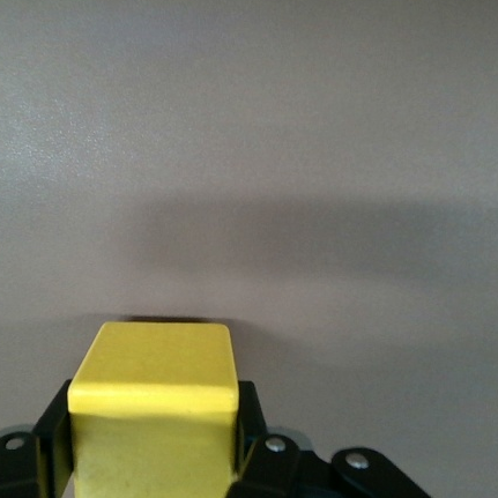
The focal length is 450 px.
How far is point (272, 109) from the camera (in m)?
0.172
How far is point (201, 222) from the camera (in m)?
0.179
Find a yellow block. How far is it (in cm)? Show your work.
Location: (154, 396)
Endpoints: (71, 420), (235, 420)
Size in pixels = 235 - 71 = 164 px
True size: about 4.8 cm
Depth = focal length * true size / size in pixels = 450 * 4.8 / 164 = 13.2 cm
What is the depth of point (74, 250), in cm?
18.3
